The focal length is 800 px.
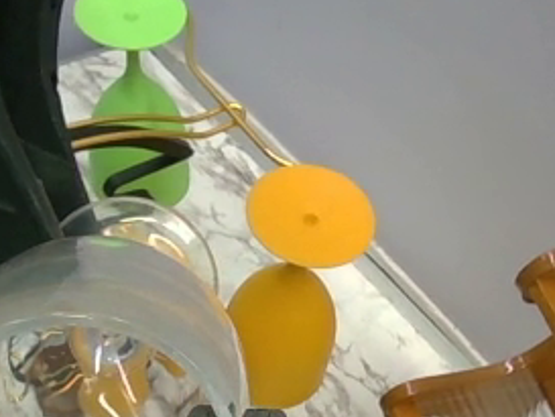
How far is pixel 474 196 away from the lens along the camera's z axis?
2.395 feet

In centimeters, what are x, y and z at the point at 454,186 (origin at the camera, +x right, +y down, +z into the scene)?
(16.2, -1.9, 74.4)

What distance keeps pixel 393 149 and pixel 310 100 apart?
117 millimetres

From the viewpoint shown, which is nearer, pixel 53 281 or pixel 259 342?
pixel 53 281

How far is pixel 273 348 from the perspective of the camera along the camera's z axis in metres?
0.513

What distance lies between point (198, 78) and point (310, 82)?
0.158 meters

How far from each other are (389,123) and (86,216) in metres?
0.510

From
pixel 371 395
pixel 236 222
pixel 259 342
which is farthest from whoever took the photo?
pixel 236 222

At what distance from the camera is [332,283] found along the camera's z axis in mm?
798

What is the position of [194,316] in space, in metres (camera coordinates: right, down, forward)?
(-0.018, 0.023, 0.168)

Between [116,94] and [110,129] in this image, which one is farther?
[116,94]

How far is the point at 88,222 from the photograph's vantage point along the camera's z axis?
307 millimetres

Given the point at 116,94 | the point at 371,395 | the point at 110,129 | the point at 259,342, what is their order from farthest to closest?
1. the point at 371,395
2. the point at 116,94
3. the point at 259,342
4. the point at 110,129

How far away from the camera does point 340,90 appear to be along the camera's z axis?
816mm

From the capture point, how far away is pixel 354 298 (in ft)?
2.597

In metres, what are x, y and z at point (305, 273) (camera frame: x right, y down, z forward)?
(0.018, 0.041, 0.504)

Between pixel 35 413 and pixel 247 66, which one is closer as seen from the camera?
pixel 35 413

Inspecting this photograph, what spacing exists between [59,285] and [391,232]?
0.692m

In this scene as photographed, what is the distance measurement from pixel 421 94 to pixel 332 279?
19.8 centimetres

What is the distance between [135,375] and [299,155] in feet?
2.411

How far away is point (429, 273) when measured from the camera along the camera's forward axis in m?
0.809

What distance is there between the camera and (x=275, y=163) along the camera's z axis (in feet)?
2.942

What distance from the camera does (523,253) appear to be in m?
0.708
